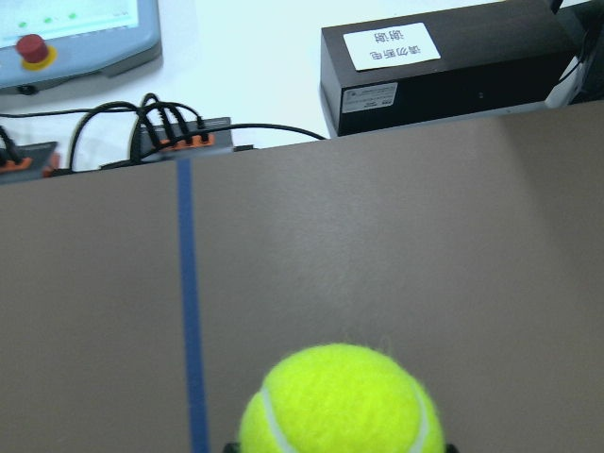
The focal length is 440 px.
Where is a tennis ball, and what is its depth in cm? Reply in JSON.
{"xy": [355, 412], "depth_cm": 9.9}
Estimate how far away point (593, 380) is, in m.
0.208
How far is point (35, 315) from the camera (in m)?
0.216
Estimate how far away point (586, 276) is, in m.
0.231
